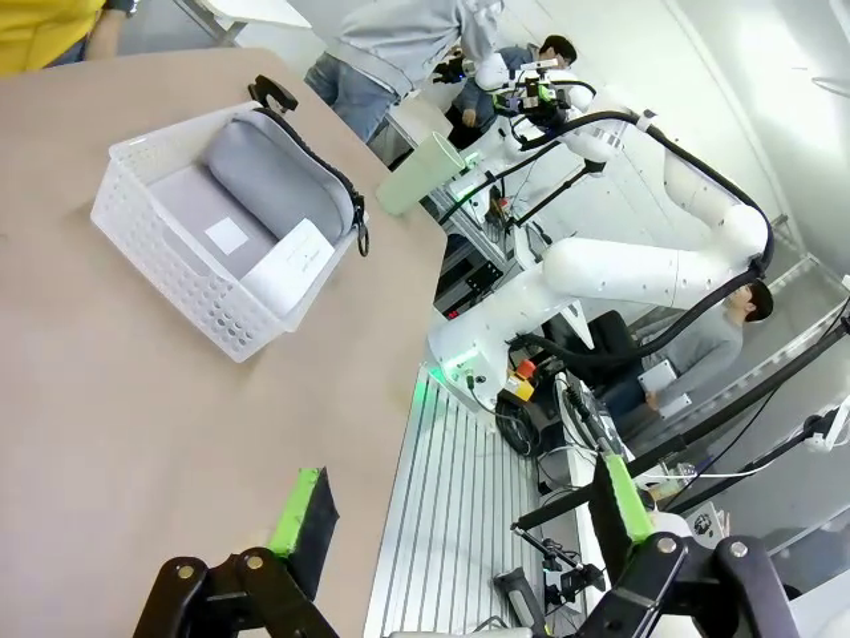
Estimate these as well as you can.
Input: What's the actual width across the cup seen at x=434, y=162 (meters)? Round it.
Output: 0.08 meters
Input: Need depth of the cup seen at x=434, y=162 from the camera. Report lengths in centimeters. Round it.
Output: 83 centimeters
